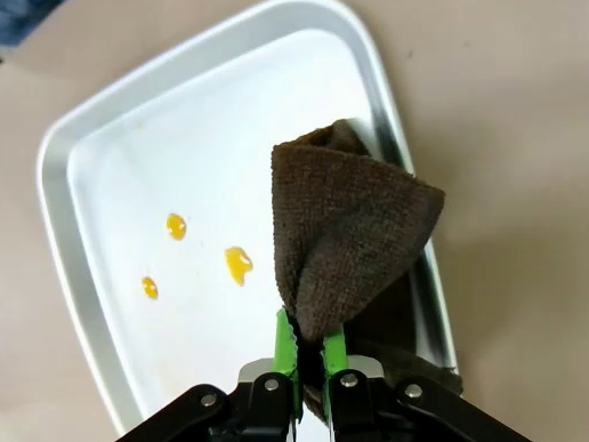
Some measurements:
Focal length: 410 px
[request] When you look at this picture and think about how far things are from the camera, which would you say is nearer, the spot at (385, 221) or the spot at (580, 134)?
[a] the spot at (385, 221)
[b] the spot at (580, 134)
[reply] a
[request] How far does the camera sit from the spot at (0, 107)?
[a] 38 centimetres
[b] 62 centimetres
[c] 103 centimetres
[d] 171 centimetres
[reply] a
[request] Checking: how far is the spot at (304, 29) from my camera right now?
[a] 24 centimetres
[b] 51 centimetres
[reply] a
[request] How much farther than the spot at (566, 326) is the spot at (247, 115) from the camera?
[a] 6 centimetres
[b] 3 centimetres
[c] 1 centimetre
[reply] a
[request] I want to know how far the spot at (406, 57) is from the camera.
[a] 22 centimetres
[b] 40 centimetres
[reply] a
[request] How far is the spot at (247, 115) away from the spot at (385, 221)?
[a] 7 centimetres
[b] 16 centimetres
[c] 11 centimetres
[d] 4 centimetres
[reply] b
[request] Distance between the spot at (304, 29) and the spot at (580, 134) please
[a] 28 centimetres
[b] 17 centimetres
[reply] b
